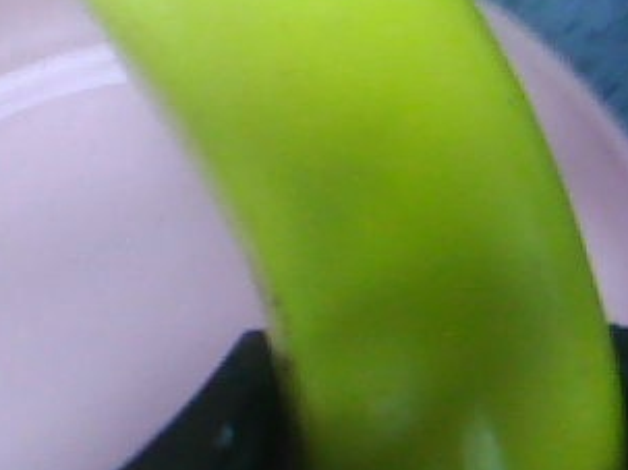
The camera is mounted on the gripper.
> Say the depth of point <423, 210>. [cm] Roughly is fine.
The camera sees point <423, 210> at a depth of 9 centimeters.
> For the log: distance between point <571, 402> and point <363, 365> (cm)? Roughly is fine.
The actual distance between point <571, 402> and point <363, 365> is close to 2 centimeters.
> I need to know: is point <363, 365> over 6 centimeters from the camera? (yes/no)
yes
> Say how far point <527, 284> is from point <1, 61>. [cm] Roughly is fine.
The real-world distance between point <527, 284> and point <1, 61> is approximately 14 centimeters.
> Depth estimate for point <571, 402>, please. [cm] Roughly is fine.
The camera sees point <571, 402> at a depth of 9 centimeters.
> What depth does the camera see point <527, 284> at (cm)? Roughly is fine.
Relative to the camera, point <527, 284> sits at a depth of 9 centimeters.
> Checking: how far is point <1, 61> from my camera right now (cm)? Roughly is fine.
The camera is separated from point <1, 61> by 20 centimeters.
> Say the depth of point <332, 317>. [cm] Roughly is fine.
Point <332, 317> lies at roughly 9 centimeters from the camera.
